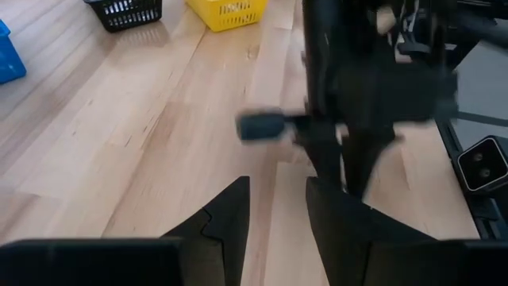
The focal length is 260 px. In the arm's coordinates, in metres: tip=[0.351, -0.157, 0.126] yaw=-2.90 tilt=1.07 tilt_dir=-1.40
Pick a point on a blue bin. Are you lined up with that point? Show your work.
Blue bin: at (13, 71)
Spot straight below the gripper: (249, 273)
Error right in the image ≈ -0.289 m
Error up in the image ≈ 0.209 m
Image right, in the arm's axes = (cos(yaw), sin(yaw)) = (cos(-2.90), sin(-2.90)) = (-0.971, -0.239)
Image up, in the arm's axes = (-sin(yaw), cos(yaw)) = (0.239, -0.971)
Move = error right * image right + error up * image up = -0.289 * (-0.971, -0.239) + 0.209 * (0.239, -0.971) = (0.331, -0.134) m
Goal = tip + move = (0.351, -0.157) + (0.331, -0.134) = (0.682, -0.291) m
Length of the move = sqrt(0.331^2 + (-0.134)^2) = 0.357 m
Lined up (within 0.02 m)? 0.357 >= 0.02, so no
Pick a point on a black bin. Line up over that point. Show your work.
Black bin: at (122, 14)
Spot straight below the gripper: (249, 273)
Error right in the image ≈ -0.197 m
Error up in the image ≈ 0.332 m
Image right, in the arm's axes = (cos(yaw), sin(yaw)) = (cos(-2.90), sin(-2.90)) = (-0.971, -0.239)
Image up, in the arm's axes = (-sin(yaw), cos(yaw)) = (0.239, -0.971)
Move = error right * image right + error up * image up = -0.197 * (-0.971, -0.239) + 0.332 * (0.239, -0.971) = (0.271, -0.275) m
Goal = tip + move = (0.351, -0.157) + (0.271, -0.275) = (0.622, -0.432) m
Length of the move = sqrt(0.271^2 + (-0.275)^2) = 0.386 m
Lined up to begin with (within 0.02 m)? 0.386 >= 0.02, so no
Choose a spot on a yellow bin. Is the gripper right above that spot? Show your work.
Yellow bin: at (226, 14)
Spot straight below the gripper: (249, 273)
Error right in the image ≈ -0.046 m
Error up in the image ≈ 0.341 m
Image right, in the arm's axes = (cos(yaw), sin(yaw)) = (cos(-2.90), sin(-2.90)) = (-0.971, -0.239)
Image up, in the arm's axes = (-sin(yaw), cos(yaw)) = (0.239, -0.971)
Move = error right * image right + error up * image up = -0.046 * (-0.971, -0.239) + 0.341 * (0.239, -0.971) = (0.126, -0.320) m
Goal = tip + move = (0.351, -0.157) + (0.126, -0.320) = (0.477, -0.477) m
Length of the move = sqrt(0.126^2 + (-0.320)^2) = 0.344 m
Lined up (within 0.02 m)? 0.344 >= 0.02, so no
